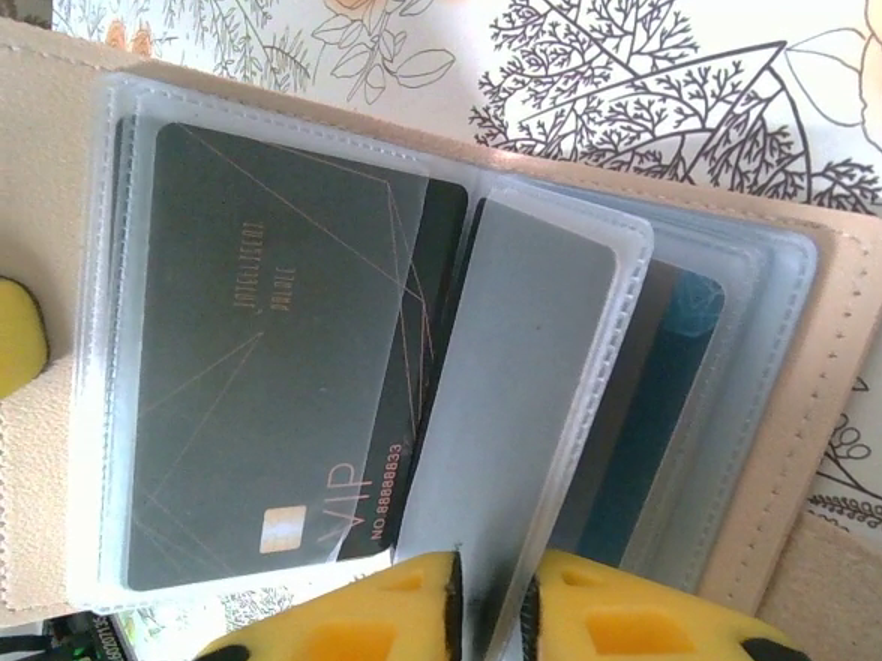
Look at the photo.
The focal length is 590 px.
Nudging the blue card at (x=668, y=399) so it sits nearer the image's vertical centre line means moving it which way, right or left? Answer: left
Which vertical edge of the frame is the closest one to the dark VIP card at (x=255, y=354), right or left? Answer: left
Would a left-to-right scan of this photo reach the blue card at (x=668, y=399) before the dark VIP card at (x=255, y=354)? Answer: no
